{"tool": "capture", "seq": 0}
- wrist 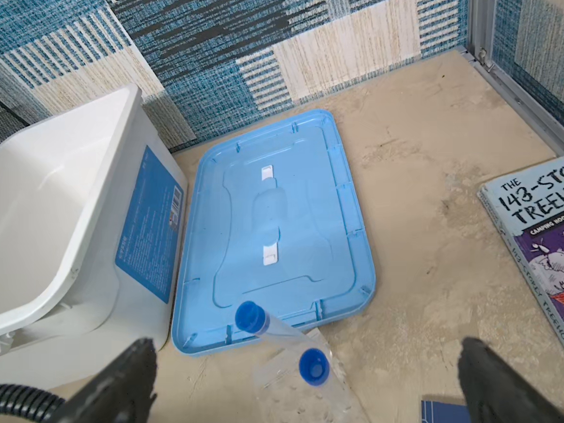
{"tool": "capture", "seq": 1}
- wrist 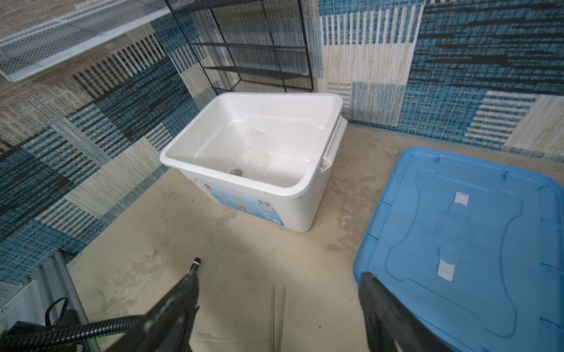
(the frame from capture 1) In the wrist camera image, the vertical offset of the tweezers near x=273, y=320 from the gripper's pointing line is 267 millimetres down.
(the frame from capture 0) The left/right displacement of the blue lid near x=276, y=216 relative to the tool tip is 40 millimetres left.
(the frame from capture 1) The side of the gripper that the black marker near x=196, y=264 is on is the left.
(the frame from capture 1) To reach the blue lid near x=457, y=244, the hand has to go right.
